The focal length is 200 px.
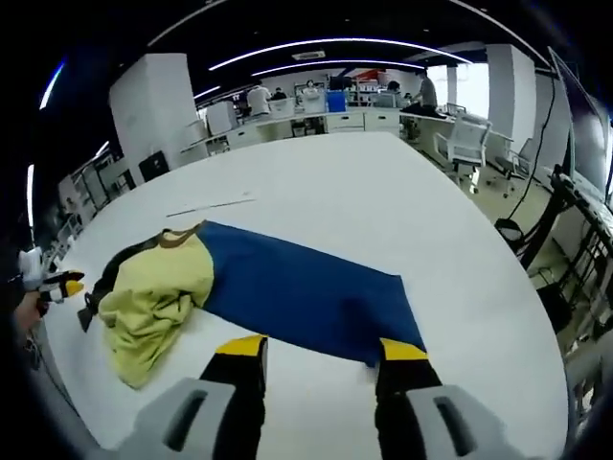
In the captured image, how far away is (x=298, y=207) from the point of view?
0.360m

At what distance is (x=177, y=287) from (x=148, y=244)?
0.251 m

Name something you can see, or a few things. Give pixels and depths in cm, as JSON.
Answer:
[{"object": "blue sleeve", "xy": [306, 287], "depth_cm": 22.3}]

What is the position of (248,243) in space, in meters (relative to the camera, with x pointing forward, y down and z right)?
(0.292, -0.002, -0.103)

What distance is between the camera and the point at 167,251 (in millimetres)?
305

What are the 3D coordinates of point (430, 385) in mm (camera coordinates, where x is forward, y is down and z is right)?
(55, 55, 44)

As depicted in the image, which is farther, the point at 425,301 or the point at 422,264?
the point at 422,264

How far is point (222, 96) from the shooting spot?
4.247m

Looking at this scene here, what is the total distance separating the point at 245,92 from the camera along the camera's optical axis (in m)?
3.834

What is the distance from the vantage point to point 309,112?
6.359ft

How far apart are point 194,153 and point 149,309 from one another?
10.316 feet

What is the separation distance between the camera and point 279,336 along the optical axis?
0.182m

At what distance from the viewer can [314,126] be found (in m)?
4.174

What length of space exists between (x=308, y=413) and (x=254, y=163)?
2.259 ft

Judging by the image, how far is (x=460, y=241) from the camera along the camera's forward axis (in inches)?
9.61

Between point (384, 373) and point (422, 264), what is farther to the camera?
point (422, 264)

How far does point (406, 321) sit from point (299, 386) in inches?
4.36

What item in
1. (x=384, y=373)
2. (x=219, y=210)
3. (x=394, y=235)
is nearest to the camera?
(x=384, y=373)
